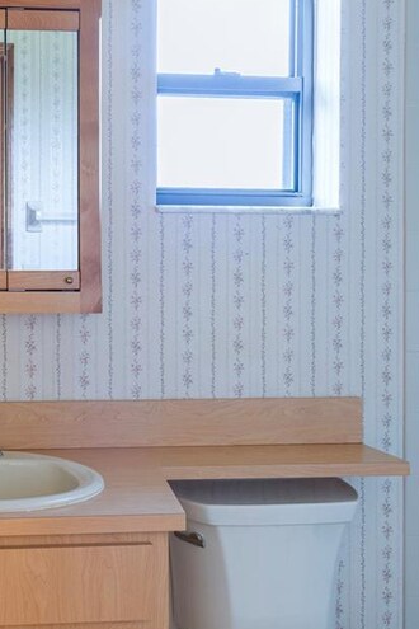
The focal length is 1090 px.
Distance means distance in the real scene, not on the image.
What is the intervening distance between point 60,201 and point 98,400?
0.50 metres

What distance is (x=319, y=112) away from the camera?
2907 millimetres

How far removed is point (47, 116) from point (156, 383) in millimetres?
712

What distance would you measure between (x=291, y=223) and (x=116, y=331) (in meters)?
0.53

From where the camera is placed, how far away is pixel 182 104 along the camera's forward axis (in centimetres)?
286

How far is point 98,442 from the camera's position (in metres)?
2.69

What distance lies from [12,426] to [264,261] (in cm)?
76

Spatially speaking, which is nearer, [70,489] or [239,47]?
[70,489]

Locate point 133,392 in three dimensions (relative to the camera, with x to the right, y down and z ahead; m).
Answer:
(-0.19, 0.19, 2.73)

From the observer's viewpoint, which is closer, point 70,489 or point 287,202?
point 70,489

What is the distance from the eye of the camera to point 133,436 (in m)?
2.71

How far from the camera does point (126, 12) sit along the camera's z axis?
8.75ft

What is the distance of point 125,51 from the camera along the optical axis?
2.67 meters

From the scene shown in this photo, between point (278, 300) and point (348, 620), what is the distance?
0.85 meters

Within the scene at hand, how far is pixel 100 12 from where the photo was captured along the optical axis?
8.38 ft

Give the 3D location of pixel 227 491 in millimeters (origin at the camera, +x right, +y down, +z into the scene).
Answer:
(43, 415, 2594)

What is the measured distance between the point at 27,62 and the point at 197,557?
1215 millimetres

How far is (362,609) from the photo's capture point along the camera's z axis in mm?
2886

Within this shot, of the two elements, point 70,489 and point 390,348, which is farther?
point 390,348

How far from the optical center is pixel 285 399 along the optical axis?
2792 millimetres

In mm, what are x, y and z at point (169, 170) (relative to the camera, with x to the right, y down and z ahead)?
(-106, -380, 2870)
